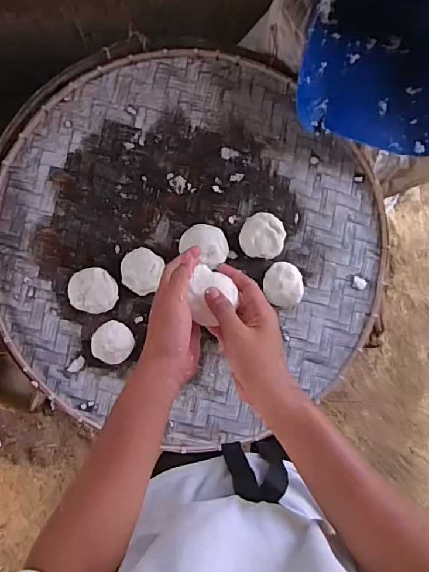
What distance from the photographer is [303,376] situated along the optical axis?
79.5 cm

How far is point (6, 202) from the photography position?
2.600 ft

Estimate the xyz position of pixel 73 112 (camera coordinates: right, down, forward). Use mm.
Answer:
(-262, -323, 813)

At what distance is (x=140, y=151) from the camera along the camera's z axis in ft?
2.653

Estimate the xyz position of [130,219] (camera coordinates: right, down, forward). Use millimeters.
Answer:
(-151, -120, 792)

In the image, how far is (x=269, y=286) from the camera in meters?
0.768

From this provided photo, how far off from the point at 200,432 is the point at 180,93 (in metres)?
0.621

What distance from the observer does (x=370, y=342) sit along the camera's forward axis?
3.298ft

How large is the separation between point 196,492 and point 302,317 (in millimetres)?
352

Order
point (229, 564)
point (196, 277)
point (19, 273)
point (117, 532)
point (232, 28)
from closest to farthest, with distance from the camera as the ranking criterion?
point (229, 564)
point (117, 532)
point (196, 277)
point (19, 273)
point (232, 28)

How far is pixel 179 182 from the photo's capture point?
799 mm

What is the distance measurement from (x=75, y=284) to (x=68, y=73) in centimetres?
41.2

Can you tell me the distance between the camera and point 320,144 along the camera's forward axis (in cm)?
83.3

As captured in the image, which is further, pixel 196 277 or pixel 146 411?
pixel 196 277

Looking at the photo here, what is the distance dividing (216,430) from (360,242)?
42.8cm

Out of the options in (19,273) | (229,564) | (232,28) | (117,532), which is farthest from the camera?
(232,28)

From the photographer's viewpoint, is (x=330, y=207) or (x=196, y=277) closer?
(x=196, y=277)

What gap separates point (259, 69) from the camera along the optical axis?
843 millimetres

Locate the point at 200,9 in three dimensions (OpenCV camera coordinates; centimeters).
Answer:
(-3.0, -58.1, 93.1)

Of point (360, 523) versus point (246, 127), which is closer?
point (360, 523)

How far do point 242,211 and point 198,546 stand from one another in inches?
22.35

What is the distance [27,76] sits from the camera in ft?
3.438

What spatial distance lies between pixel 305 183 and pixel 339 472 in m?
0.538
